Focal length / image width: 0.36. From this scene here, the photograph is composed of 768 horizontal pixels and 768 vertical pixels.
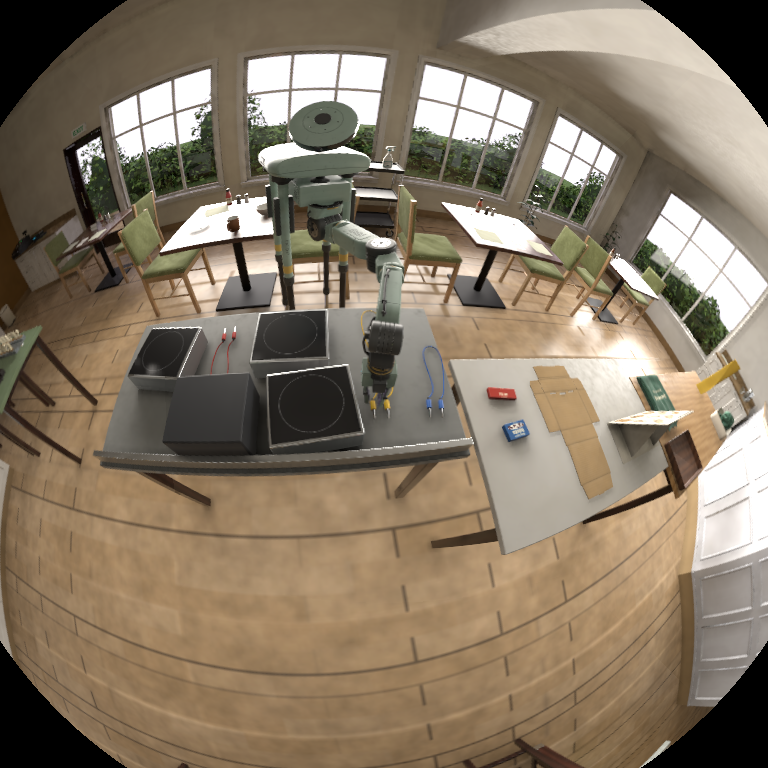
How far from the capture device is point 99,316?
6.028ft

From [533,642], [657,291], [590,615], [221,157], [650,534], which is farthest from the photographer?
[657,291]

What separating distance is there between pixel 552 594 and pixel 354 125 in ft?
8.165

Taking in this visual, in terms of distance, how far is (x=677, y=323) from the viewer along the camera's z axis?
8.823 feet

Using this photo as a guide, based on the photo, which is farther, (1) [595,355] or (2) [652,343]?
(2) [652,343]

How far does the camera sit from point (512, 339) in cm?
229.4

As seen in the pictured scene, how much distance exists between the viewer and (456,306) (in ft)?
7.962

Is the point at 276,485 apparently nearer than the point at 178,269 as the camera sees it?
Yes

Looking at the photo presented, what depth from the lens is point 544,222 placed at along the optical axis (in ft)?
12.288

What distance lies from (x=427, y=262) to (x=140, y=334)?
101.57 inches

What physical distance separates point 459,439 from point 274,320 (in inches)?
26.63

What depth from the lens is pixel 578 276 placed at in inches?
100.62

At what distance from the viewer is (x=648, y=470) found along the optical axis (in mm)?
791

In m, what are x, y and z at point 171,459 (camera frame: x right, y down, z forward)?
(-0.567, 0.201, 0.573)

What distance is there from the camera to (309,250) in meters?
1.820

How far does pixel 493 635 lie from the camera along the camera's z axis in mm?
998

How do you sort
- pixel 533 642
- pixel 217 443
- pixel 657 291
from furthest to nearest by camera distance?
pixel 657 291
pixel 533 642
pixel 217 443

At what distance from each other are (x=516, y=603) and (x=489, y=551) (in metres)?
0.392

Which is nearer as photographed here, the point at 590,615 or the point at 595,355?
the point at 590,615

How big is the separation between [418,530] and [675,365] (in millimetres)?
5059

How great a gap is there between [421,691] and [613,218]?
7109 millimetres

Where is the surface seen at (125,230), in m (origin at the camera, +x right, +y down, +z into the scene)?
(-1.950, -1.158, 1.214)

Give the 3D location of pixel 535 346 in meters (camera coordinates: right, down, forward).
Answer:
(1.400, -0.346, 2.299)
